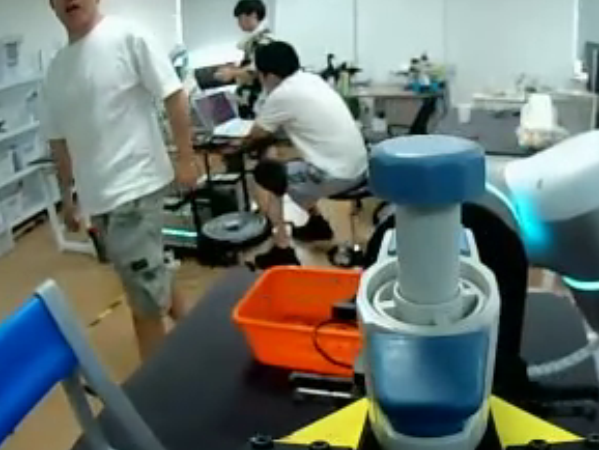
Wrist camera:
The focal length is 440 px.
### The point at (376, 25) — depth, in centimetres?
Approximately 482.1 cm.

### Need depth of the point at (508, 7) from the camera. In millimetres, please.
Depth: 4182 mm.

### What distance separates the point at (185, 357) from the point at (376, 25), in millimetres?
Somewhere around 4984 mm.

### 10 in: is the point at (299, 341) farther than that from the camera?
Yes.

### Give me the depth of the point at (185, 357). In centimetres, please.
It's about 67.3 cm away.

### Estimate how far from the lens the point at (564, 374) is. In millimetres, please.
It's about 500 mm away.

